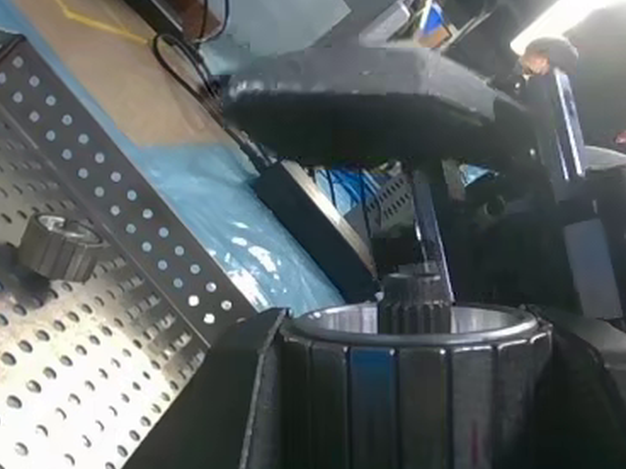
Need the closer of point [543, 165] and point [477, 335] to the camera.
=> Point [477, 335].
How far is point [536, 87] away from the point at pixel [415, 405]?
=> Approximately 87 millimeters.
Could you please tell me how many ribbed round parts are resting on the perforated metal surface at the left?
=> There is one ribbed round part on it.
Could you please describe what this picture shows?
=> A tilted close-up view shows a ribbed, round, dark part at the bottom, with a perforated metal surface on the left and a cluttered workspace behind.
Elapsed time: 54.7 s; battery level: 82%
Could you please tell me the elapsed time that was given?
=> 54.7 s
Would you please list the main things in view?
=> Ribbed round parts, perforated metal surface, blue plastic sheeting, dark cables
At what distance from the camera does the point at pixel [415, 405] appear?
=> Approximately 73 millimeters.
